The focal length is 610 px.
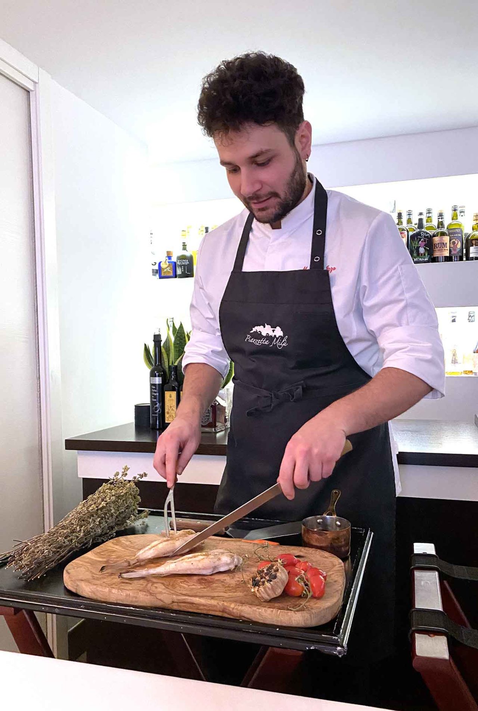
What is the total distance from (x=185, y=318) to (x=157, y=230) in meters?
0.66

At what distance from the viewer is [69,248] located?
3.05 metres

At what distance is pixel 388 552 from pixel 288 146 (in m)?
1.00

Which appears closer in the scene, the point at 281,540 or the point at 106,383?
the point at 281,540

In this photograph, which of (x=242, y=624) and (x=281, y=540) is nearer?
(x=242, y=624)

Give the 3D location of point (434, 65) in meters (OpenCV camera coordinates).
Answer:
(0.89, -1.33, 2.81)

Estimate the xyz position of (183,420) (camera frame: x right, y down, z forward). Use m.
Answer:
(-0.13, 0.16, 1.47)

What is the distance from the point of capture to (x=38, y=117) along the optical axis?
2762mm

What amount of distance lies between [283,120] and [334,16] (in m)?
1.32

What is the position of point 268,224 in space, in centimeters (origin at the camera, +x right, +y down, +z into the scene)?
(8, -35, 163)

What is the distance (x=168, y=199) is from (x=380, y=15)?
1940mm

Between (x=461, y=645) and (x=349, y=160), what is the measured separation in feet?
10.3

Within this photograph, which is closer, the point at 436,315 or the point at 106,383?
the point at 436,315

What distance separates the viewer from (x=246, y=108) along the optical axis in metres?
1.31

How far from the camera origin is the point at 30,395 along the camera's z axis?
2760mm

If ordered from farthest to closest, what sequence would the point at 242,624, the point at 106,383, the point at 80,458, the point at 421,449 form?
the point at 106,383, the point at 80,458, the point at 421,449, the point at 242,624

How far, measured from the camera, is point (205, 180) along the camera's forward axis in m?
3.96

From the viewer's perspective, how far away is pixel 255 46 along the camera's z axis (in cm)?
265

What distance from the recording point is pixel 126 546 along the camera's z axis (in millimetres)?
1229

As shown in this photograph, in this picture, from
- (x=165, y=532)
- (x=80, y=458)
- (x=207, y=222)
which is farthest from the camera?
(x=207, y=222)

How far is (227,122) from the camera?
133cm

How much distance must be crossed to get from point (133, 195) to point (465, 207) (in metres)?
2.03

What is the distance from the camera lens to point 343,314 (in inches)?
59.0
